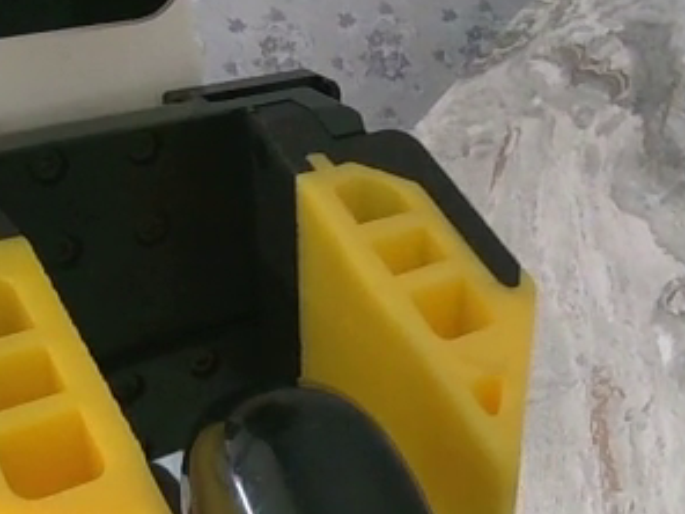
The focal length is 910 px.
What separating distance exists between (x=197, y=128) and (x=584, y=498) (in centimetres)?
34.5

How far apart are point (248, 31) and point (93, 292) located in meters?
0.573

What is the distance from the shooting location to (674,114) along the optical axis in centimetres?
52.5

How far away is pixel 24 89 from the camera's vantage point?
14.3cm

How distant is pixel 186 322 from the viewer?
0.168 meters

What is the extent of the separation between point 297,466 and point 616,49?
1.830ft

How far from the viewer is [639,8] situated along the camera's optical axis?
1.956 ft

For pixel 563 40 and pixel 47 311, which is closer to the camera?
pixel 47 311

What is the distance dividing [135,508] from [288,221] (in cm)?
6.5

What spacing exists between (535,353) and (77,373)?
1.387ft

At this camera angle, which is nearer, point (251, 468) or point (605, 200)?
point (251, 468)

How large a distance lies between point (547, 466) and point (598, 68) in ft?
0.897

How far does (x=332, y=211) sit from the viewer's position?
14.1 centimetres

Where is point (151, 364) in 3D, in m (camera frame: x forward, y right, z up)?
(0.165, -0.035, -0.020)

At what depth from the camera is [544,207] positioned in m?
0.564

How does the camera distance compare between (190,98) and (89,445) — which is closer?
(89,445)

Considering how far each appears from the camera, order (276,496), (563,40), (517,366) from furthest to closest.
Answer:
(563,40), (517,366), (276,496)

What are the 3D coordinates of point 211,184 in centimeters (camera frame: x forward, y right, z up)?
(16.1, -2.3, 1.3)

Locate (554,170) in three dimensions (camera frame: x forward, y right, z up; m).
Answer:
(0.575, 0.134, 0.055)

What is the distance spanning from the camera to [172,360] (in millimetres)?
167

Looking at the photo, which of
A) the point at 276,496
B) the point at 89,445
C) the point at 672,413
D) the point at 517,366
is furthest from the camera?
the point at 672,413

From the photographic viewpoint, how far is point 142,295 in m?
0.162

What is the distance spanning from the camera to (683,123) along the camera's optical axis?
514 millimetres
